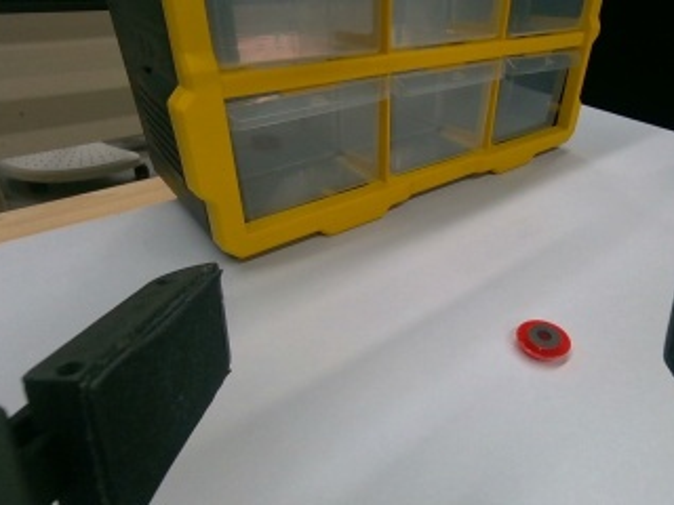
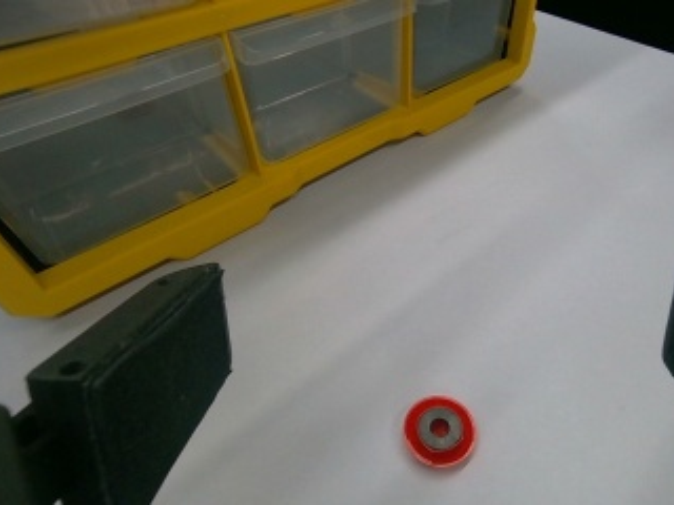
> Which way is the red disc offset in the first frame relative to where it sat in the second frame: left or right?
Right.
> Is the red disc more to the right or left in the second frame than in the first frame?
Left.
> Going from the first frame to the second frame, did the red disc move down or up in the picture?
Down.
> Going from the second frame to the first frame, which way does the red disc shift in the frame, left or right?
Right.
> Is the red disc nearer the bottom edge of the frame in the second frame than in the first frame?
Yes.
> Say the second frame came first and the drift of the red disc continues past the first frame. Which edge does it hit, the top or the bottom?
The top.
